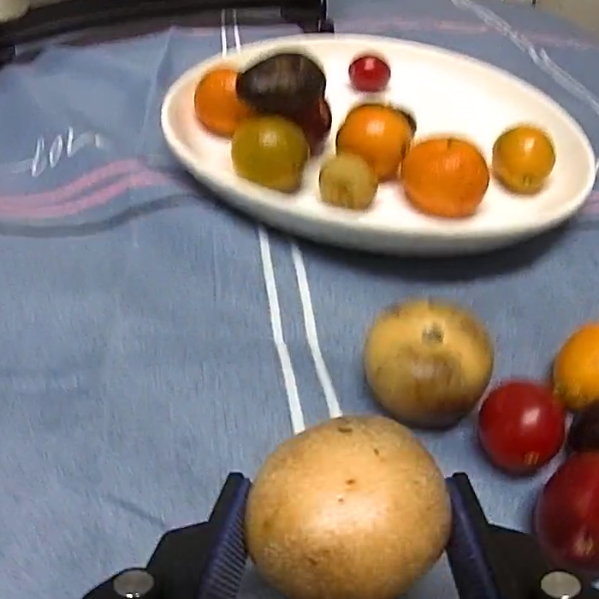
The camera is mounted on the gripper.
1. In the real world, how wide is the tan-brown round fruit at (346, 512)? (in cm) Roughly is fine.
Something like 4 centimeters.
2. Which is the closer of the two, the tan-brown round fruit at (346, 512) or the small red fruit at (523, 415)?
It's the tan-brown round fruit.
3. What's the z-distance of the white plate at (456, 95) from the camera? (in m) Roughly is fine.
0.35 meters or so.
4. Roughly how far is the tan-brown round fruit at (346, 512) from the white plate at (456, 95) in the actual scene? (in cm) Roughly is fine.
My estimate is 35 centimeters.
